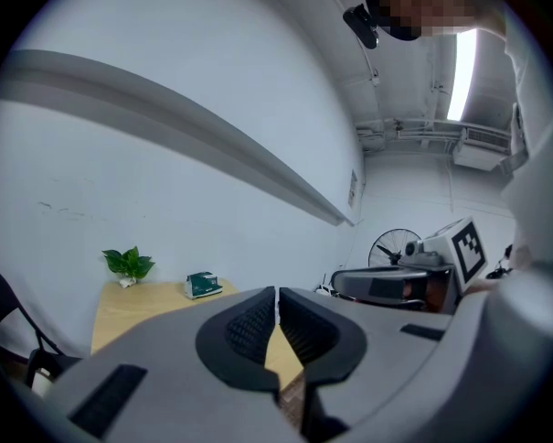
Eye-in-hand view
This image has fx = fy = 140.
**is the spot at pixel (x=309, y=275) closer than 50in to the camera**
no

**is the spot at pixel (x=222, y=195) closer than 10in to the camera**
no

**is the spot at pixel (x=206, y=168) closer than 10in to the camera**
no

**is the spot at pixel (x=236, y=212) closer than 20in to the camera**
no

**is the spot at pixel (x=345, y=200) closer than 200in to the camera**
yes

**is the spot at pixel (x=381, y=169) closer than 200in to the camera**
yes

